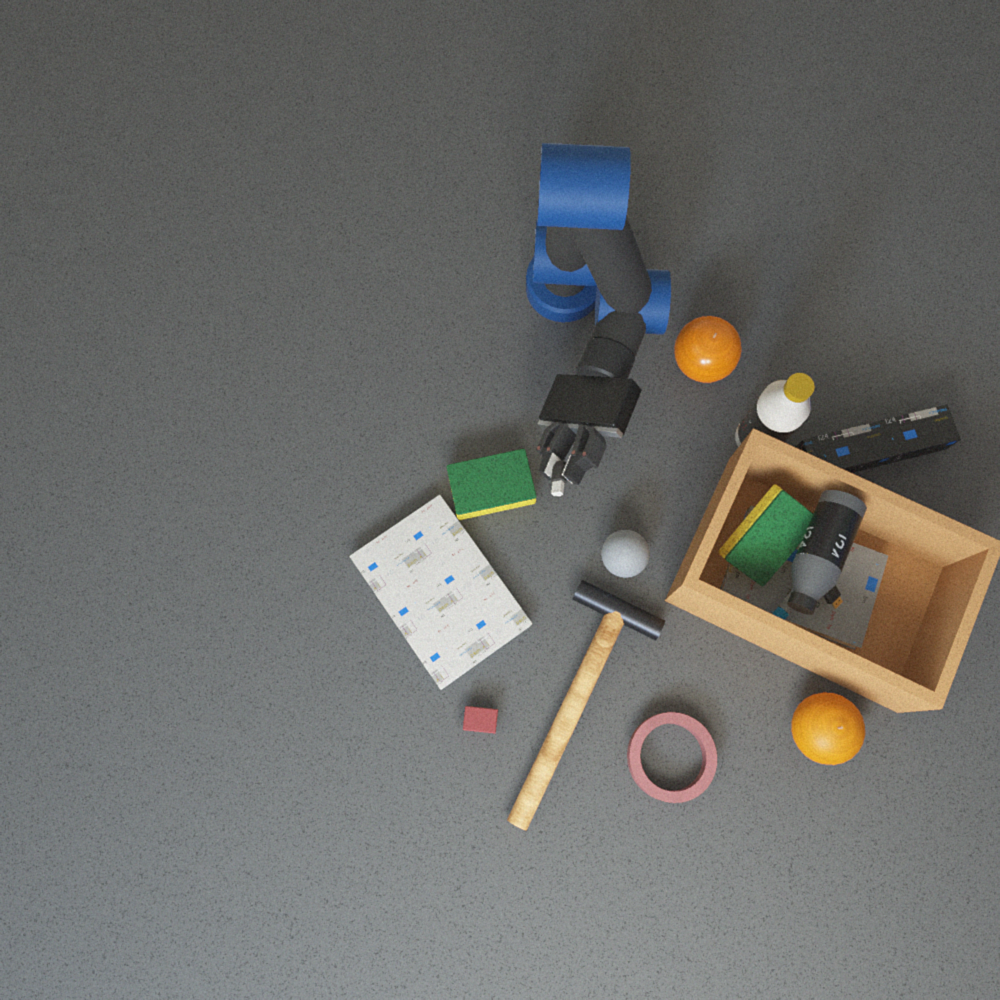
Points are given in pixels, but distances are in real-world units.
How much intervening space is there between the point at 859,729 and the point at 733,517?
0.937 ft

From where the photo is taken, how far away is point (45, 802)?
1.130 m

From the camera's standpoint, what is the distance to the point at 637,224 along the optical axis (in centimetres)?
130.9

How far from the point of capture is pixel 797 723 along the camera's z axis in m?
1.102

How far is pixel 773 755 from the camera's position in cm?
114.1

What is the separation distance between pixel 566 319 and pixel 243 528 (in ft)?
1.598

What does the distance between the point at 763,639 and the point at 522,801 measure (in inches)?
13.10

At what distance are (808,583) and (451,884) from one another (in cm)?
52.3

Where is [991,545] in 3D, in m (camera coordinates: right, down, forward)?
(0.542, 0.050, 1.079)

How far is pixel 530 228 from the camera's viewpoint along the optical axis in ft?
4.291

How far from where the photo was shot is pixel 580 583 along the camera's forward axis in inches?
45.90

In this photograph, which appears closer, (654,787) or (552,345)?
(654,787)

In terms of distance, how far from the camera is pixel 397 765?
1.139 metres

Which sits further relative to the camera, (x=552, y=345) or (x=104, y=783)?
(x=552, y=345)

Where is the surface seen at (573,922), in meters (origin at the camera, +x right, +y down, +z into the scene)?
(0.082, 0.474, 1.097)

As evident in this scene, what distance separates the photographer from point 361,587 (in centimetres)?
119.0
